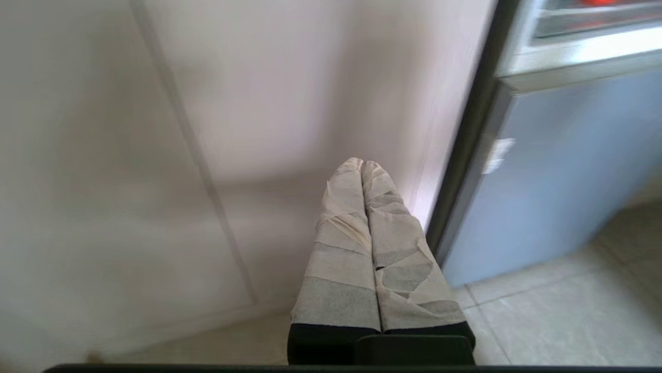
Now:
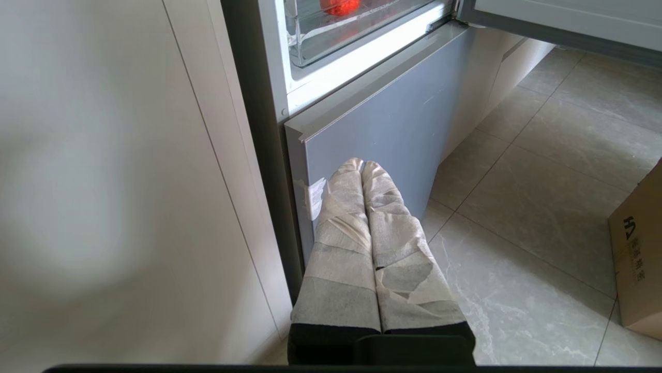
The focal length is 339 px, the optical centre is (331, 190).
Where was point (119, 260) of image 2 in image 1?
[268, 168]
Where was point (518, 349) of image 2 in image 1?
out of view
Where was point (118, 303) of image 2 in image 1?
[256, 204]
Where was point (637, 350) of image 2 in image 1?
out of view
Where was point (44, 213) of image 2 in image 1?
[242, 110]
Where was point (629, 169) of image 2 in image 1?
out of view
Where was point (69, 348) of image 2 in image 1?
[216, 227]
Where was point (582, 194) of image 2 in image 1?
out of view
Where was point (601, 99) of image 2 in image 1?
out of view
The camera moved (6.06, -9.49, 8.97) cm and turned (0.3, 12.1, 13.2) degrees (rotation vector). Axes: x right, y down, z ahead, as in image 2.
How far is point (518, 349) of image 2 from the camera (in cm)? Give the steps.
In image 1: out of view, so can't triangulate
Estimated depth: about 108.3 cm
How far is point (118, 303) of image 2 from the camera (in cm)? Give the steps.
In image 1: (256, 204)
Lens distortion: small
With the camera's turn undone = (256, 204) rotated by (-0.3, -12.1, -13.2) degrees = (183, 233)
Disparity in y = 233 - 303 = -70 px
Pixels from centre = 233 - 190 = 43 px
Depth = (focal length * move down - pixels from centre * move ahead) / disparity = (339 * (-9.49) - 43 * 8.97) / (-70) = (-3217.11 - 385.71) / (-70) = -3602.82 / (-70) = 51.5 cm
